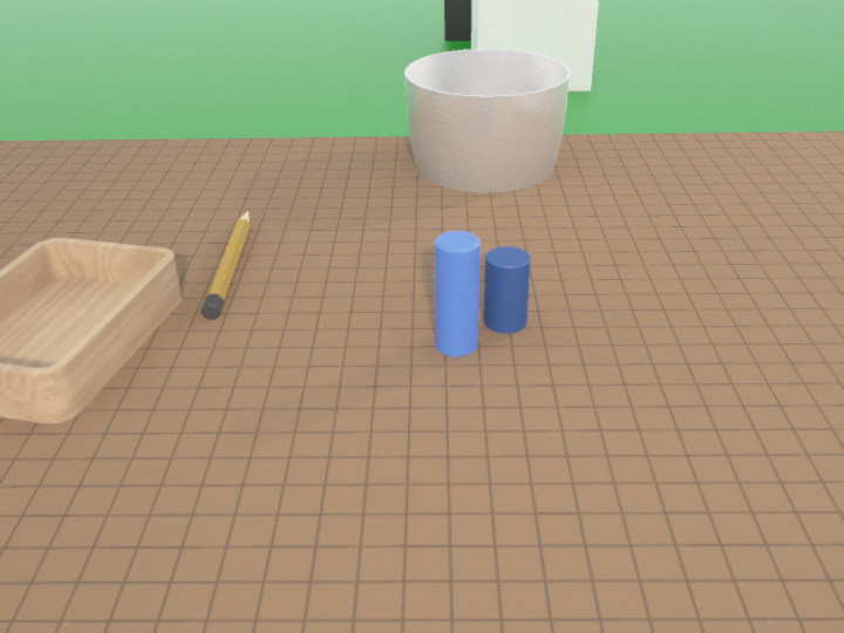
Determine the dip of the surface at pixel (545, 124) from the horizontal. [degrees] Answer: 87 deg
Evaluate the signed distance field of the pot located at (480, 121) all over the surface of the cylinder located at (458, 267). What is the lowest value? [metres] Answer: 0.18 metres
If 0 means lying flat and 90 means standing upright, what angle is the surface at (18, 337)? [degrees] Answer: 0 deg
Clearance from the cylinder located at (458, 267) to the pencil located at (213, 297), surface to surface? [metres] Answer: 0.12 metres
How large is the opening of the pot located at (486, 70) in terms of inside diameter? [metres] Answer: 0.11 metres
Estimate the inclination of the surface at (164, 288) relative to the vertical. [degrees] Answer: 0 deg
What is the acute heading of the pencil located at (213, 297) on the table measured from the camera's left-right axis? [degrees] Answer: 89 deg
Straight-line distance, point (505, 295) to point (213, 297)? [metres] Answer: 0.16 metres
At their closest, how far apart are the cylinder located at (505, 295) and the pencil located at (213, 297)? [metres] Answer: 0.14 metres
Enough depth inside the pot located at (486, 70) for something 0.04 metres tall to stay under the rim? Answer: yes
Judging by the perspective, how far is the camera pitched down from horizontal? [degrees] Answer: 32 deg
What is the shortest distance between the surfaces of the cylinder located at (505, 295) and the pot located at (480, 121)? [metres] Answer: 0.15 metres
